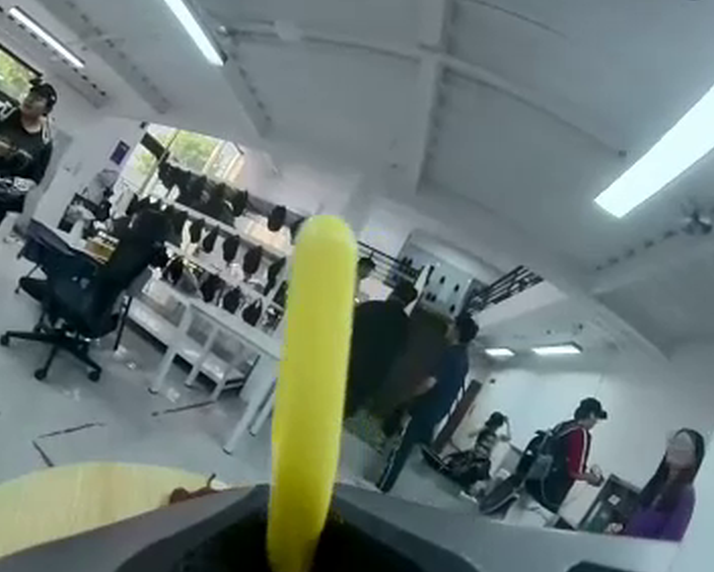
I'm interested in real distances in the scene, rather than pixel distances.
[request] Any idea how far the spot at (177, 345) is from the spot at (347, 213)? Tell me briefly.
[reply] Roughly 2.20 metres in a straight line.
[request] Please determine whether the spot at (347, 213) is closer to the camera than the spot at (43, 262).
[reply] No
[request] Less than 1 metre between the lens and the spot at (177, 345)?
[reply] No
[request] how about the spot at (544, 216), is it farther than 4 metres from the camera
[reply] No
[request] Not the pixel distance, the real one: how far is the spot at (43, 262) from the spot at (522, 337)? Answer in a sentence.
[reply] It comes to 5.89 metres.
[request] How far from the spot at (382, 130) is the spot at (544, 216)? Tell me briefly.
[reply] Around 1.65 metres, point to point.
